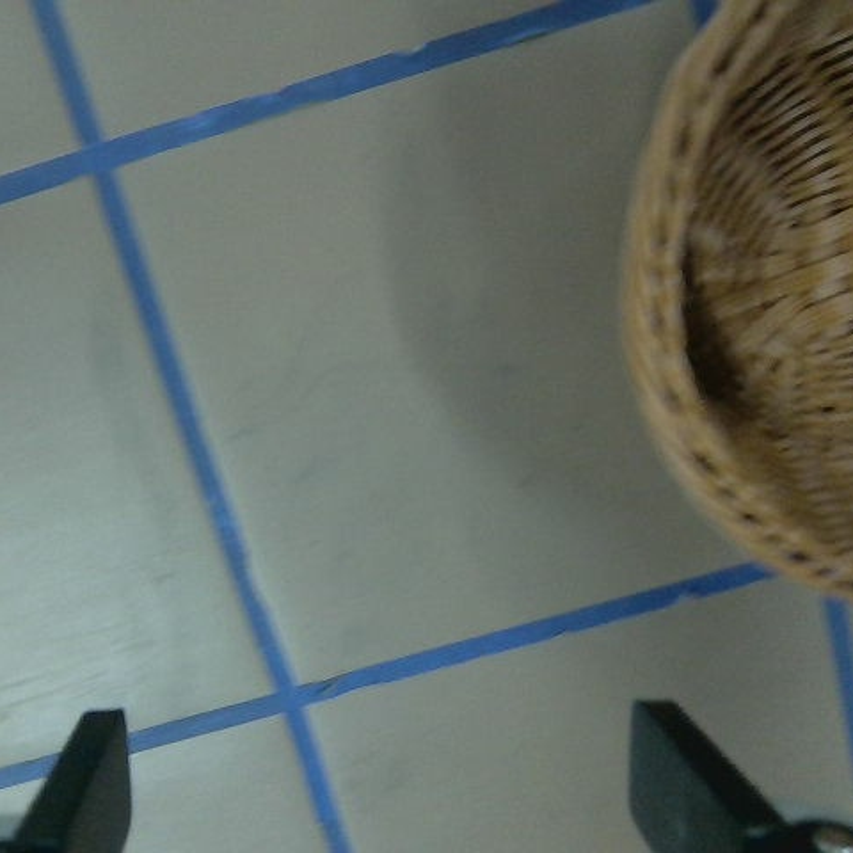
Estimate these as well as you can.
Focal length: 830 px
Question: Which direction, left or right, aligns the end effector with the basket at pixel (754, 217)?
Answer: Right

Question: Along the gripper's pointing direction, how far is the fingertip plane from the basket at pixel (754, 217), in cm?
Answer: 15.9 cm

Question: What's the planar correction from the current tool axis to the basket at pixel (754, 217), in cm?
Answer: Right by 15.1 cm; up by 11.8 cm

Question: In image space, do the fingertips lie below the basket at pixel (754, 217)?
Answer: Yes

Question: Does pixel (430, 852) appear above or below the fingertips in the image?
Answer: Below

